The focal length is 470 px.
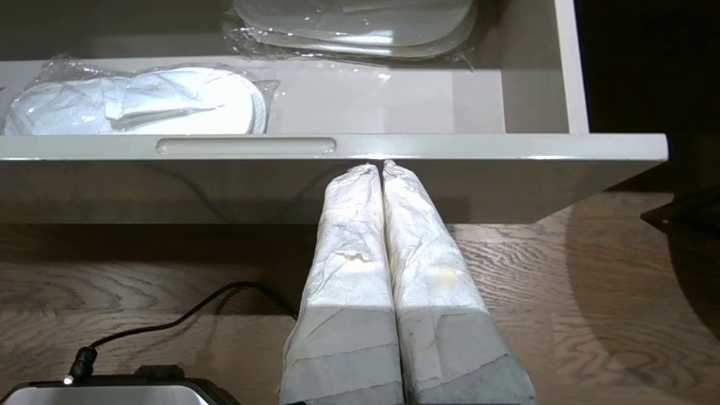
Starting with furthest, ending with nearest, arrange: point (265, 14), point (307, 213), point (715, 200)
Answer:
point (715, 200) → point (265, 14) → point (307, 213)

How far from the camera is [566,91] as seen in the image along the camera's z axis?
38.0 cm

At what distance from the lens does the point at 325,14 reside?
1.730 ft

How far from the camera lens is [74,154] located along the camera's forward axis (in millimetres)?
307

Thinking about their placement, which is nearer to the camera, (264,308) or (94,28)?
(94,28)

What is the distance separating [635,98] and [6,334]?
51.59 inches

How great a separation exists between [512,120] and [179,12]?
413 millimetres

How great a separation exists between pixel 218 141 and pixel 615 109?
90.1 cm

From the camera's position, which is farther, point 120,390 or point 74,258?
point 74,258

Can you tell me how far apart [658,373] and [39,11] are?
1115 mm

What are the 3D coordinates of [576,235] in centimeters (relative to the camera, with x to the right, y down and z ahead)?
(40.6, 6.3, 89.7)

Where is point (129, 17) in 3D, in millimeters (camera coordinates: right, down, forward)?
(-283, -227, 562)

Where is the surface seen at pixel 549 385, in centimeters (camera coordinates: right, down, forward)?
(33.4, 32.4, 83.3)

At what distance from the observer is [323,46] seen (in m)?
0.53

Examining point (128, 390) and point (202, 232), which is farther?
point (202, 232)

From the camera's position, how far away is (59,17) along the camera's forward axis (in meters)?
0.56

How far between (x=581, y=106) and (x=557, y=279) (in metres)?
0.58

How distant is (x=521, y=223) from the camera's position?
483 mm

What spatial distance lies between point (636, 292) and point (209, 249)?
0.80 metres

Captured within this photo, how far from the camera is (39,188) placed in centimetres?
36.6

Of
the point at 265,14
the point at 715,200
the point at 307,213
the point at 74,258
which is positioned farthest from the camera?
the point at 74,258

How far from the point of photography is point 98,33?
1.825ft

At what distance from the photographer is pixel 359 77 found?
547 millimetres
